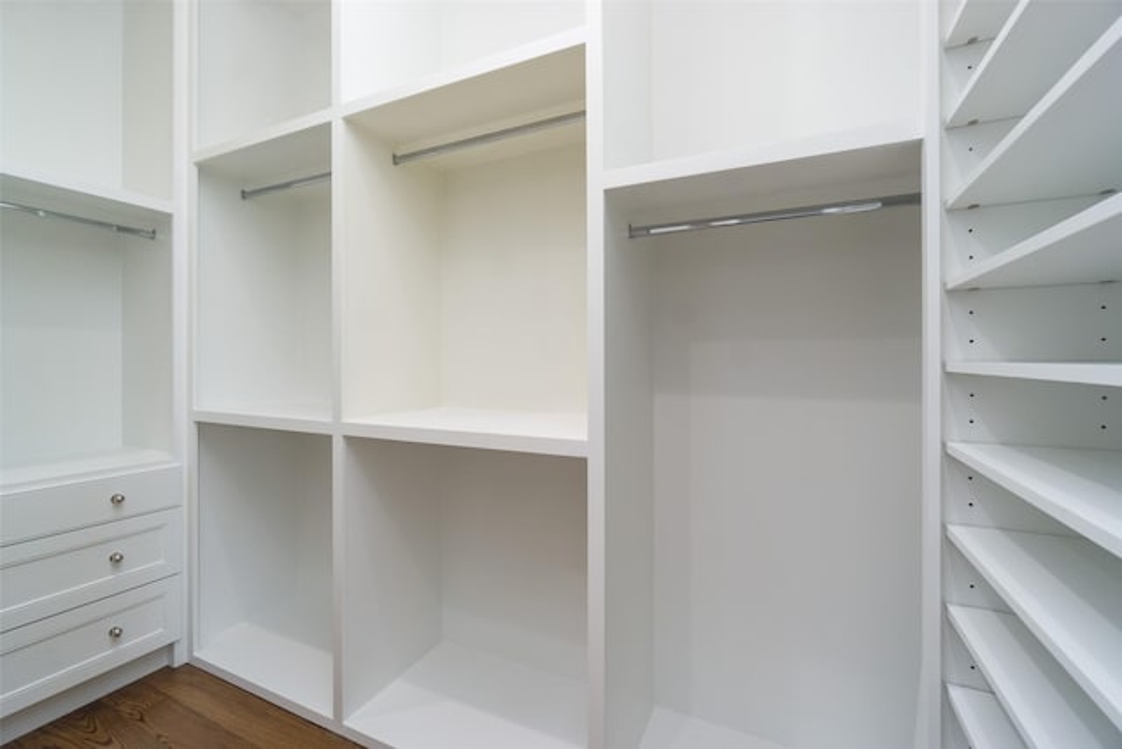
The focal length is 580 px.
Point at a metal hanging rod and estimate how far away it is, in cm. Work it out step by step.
Location: (779, 214)
Opposite edges: (628, 232), (919, 197)
Span in pixels = sqrt((919 - 628)**2 + (232 - 197)**2) = 293 px
Actual span ~ 73.9 cm
Depth = focal length * actual span / span in pixels = 580 * 73.9 / 293 = 146.3 cm
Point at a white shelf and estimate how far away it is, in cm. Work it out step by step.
Location: (481, 430)
Opposite edges: (346, 423), (586, 435)
Span in pixels = sqrt((586 - 346)**2 + (435 - 423)**2) = 240 px
Actual span ~ 71.4 cm
Depth = focal length * actual span / span in pixels = 580 * 71.4 / 240 = 172.6 cm
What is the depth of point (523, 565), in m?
2.137
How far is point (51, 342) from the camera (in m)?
2.195
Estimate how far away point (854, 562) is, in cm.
169.1
